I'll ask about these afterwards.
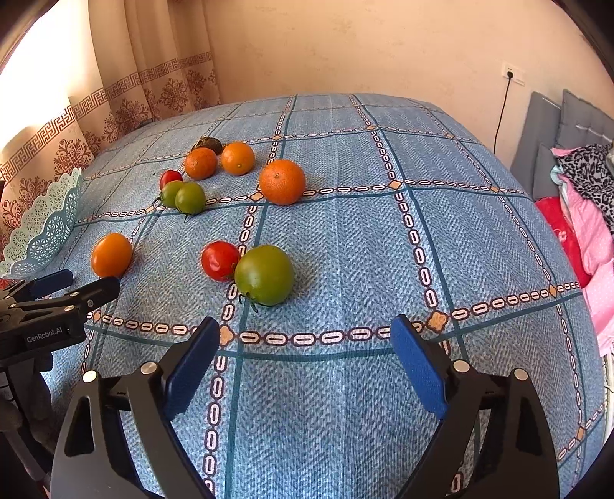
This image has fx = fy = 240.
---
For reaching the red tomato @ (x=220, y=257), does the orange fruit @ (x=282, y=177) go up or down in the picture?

Down

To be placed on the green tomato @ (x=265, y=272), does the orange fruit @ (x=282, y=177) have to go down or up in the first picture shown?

Down

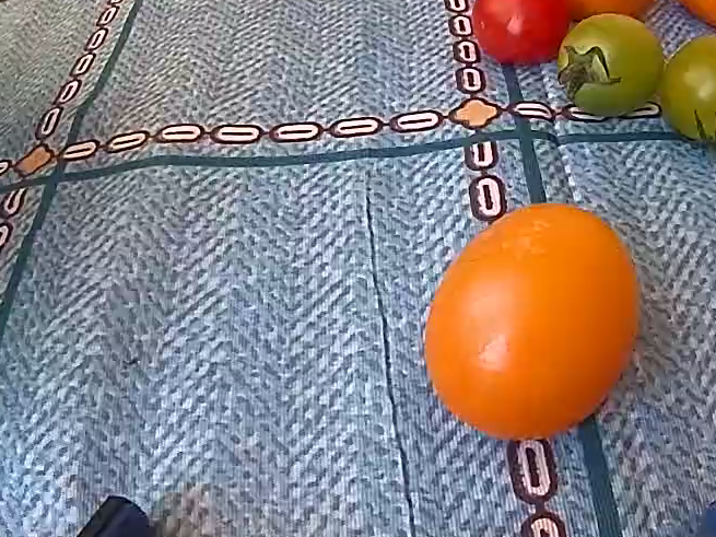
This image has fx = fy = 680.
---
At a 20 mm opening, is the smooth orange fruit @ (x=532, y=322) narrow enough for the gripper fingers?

No

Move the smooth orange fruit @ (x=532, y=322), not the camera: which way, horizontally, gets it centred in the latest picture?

Left

